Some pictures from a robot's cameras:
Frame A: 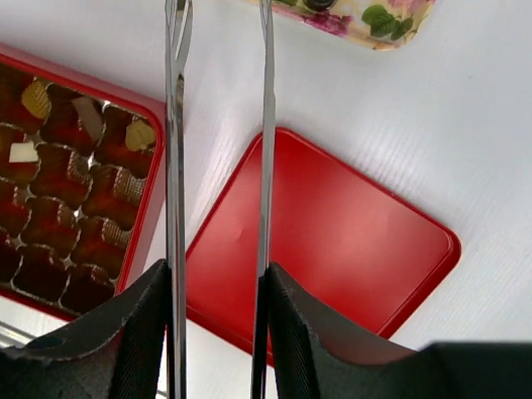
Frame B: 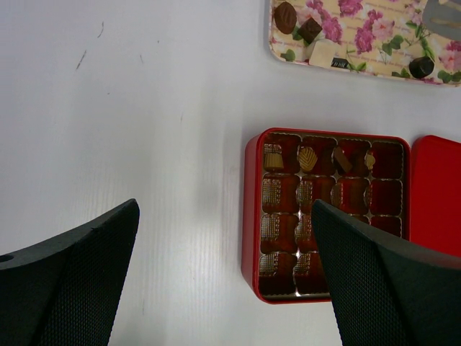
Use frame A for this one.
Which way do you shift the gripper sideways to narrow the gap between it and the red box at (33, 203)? left
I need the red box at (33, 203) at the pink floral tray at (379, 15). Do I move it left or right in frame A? right
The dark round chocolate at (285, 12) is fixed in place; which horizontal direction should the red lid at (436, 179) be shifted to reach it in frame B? left
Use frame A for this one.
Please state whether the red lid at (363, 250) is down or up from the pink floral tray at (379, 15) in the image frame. down
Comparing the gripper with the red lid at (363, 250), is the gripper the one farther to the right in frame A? no
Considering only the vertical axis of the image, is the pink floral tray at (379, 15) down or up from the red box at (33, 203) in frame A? up
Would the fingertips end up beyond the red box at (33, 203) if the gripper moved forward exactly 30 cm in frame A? yes
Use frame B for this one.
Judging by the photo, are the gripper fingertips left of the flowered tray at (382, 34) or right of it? left
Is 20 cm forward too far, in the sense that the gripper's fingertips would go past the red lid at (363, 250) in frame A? yes
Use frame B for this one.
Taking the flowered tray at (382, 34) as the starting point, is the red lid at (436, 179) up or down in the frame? down
